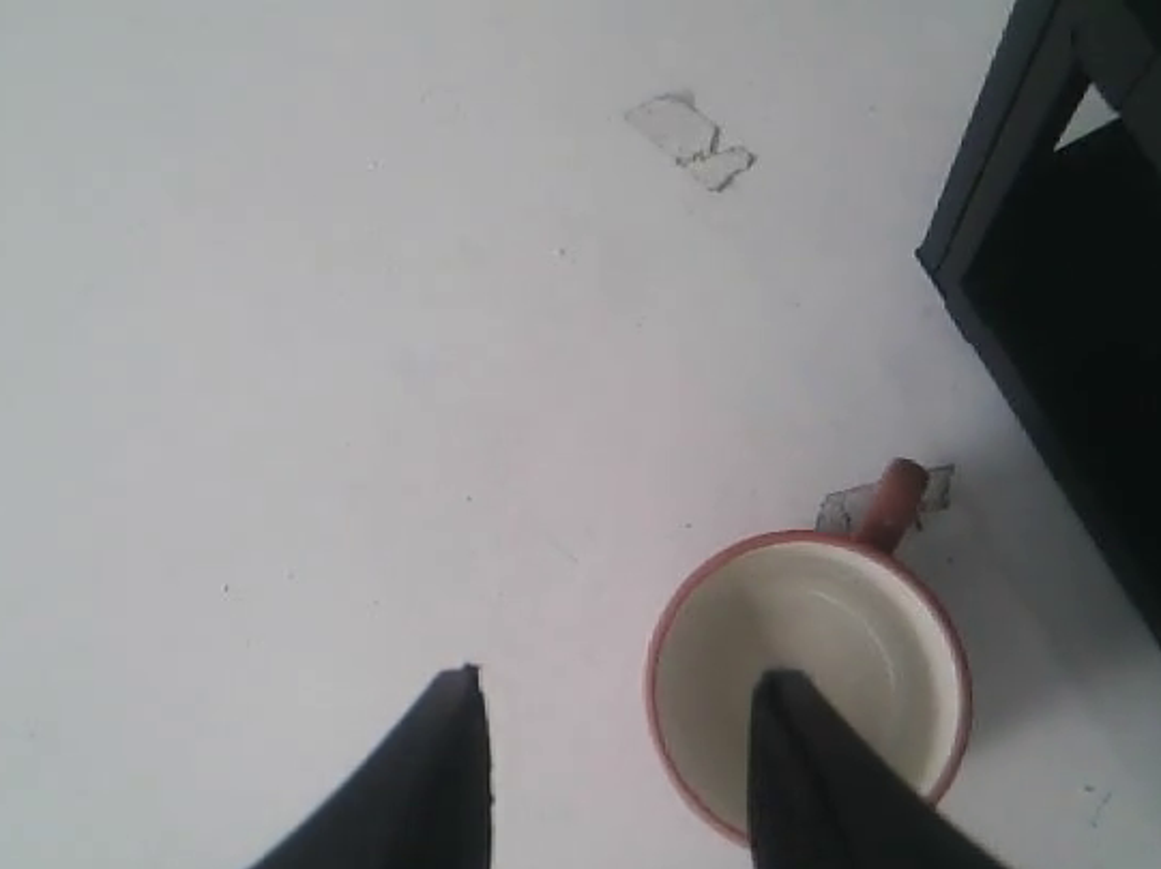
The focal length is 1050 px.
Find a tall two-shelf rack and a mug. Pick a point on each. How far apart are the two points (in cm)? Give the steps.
Tall two-shelf rack: pixel (1147, 322), depth ≈ 35.2 cm
Mug: pixel (842, 623), depth ≈ 35.4 cm
Difference across the image ≈ 14.1 cm
Depth difference = 35.4 − 35.2 = 0.2 cm
Straight-line distance = √(difference across the image² + depth difference²) = √(14.1² + 0.2²) = 14.1 cm
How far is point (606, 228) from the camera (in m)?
0.403
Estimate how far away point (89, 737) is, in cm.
38.6
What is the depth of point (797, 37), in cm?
41.0
